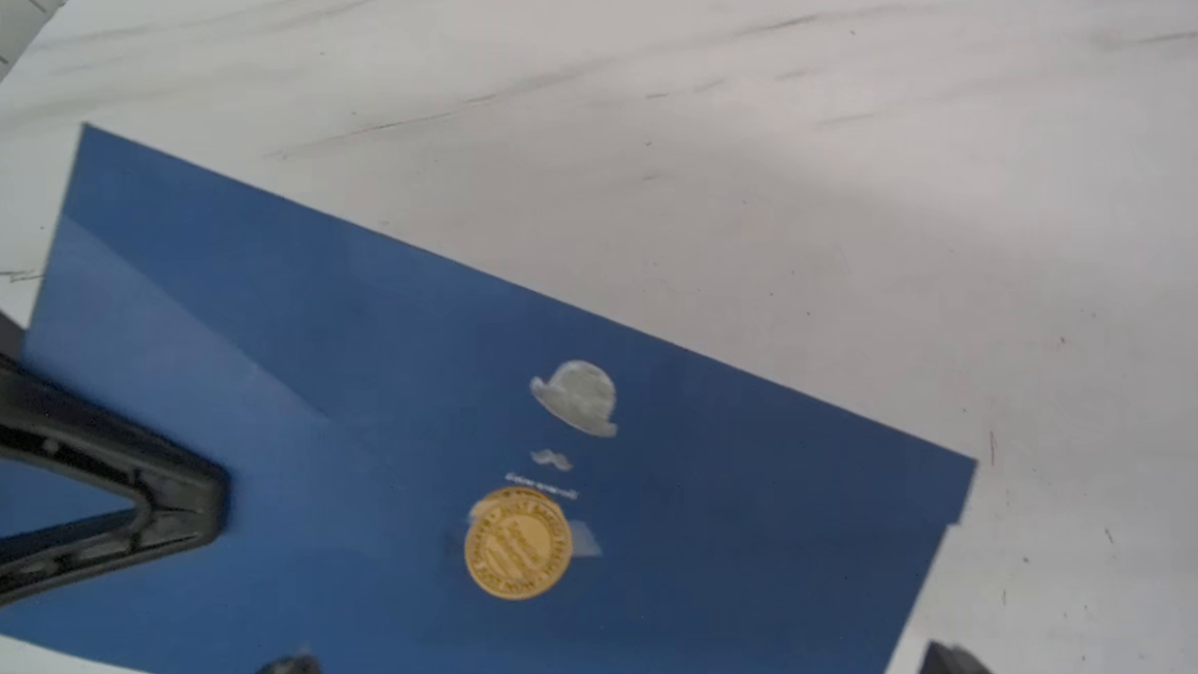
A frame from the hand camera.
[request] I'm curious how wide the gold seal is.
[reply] I'd put it at 0.023 m.
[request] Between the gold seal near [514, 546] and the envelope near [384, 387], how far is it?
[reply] I get 0.043 m.
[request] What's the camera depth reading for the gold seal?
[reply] Around 0.153 m.
